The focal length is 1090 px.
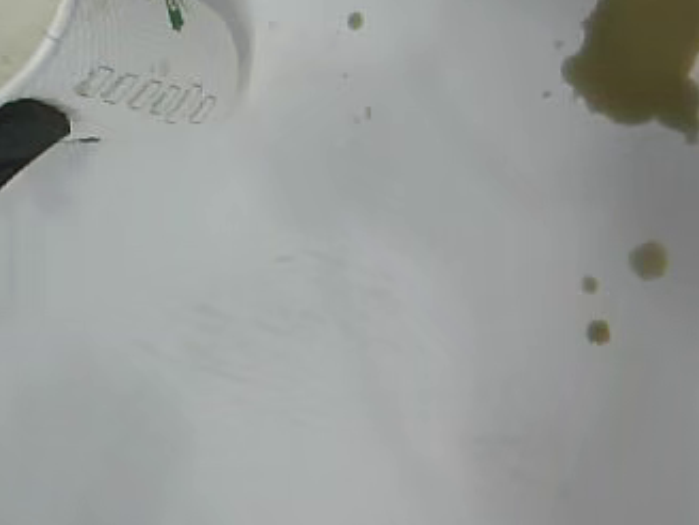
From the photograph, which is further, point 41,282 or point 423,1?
point 41,282

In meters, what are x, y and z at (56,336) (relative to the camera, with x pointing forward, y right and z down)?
(0.494, -0.133, 0.033)

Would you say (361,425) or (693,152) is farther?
(361,425)

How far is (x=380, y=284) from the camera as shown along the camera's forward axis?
0.39 metres

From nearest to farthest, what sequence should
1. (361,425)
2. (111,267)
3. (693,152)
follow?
1. (693,152)
2. (361,425)
3. (111,267)

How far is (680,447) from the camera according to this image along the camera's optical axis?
32.0 cm

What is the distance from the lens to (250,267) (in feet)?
1.39

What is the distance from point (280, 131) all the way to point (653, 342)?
6.39 inches

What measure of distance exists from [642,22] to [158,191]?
215mm

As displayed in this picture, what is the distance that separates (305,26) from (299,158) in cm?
4.7

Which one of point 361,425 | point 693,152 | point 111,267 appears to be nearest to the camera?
point 693,152

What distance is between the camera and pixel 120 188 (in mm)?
468

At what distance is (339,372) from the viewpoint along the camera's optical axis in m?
0.40

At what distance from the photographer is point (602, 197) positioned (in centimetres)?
33.2

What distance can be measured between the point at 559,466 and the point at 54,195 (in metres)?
0.27

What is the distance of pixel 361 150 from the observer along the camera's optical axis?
0.39 meters

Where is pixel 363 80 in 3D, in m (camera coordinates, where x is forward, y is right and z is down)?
(0.385, 0.005, -0.064)

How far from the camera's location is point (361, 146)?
1.272 feet

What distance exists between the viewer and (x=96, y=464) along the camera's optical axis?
479mm

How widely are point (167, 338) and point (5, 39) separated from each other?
0.17 m

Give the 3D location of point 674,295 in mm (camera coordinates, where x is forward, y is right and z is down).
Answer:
(319, 95, 10)

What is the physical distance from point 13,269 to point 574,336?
0.29 m

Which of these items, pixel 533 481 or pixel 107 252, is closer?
pixel 533 481
